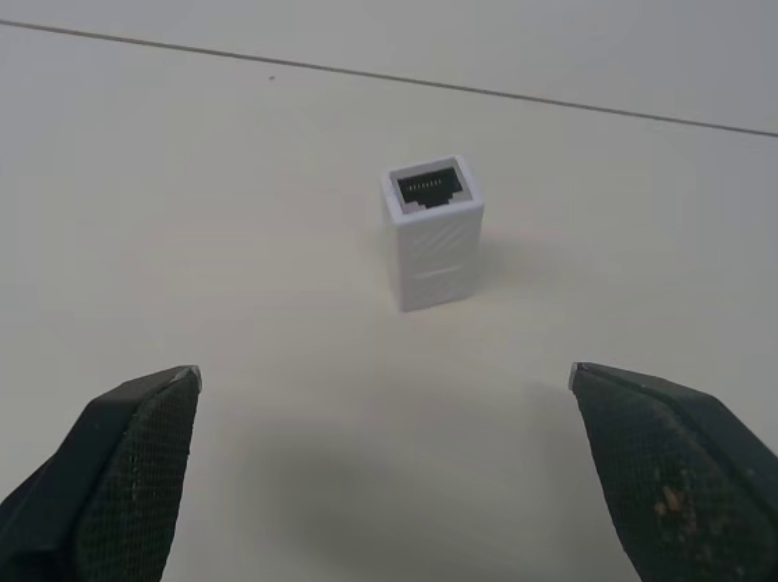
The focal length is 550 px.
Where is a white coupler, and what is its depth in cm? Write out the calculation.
Location: (433, 231)
Opposite edges: (392, 238), (480, 228)
Size in the image = sqrt((480 - 392)^2 + (238 - 228)^2) = 89 px
True size ≈ 2.1 cm
Distance = focal length * true size / size in the image = 550 * 2.1 / 89 = 13.0 cm
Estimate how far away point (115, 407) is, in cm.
7.4
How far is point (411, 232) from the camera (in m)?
0.12
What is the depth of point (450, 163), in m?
0.13
